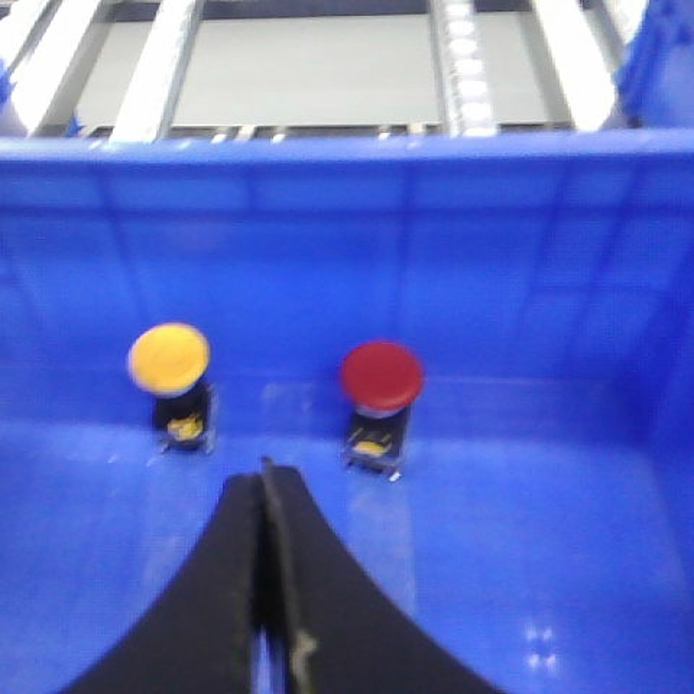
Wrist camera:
Take the blue box at 667,78 as the reference point: in the frame, is the red cap at 380,375 up or down from it?
Answer:
down
Do you think the yellow cap at 169,357 is narrow enough for the gripper fingers if they open to 8 cm?
Answer:
yes
The red cap at 380,375 needs to end up where the yellow cap at 169,357 is; how far left/right, up/down and forward/back should it go by the camera's axes? Give it in cm. Positive means right and down and forward.
Answer:
-10.0, -0.8, 1.4
Fingers open to 5 cm. Is the red cap at 380,375 too wide for them?
Answer:
no
Taking the blue box at 667,78 as the reference, is the red cap at 380,375 closer or farther from the camera's point of view?
Answer:
closer
left or right: which way does the red cap at 380,375 go to reach the blue box at 667,78?
Answer:
right
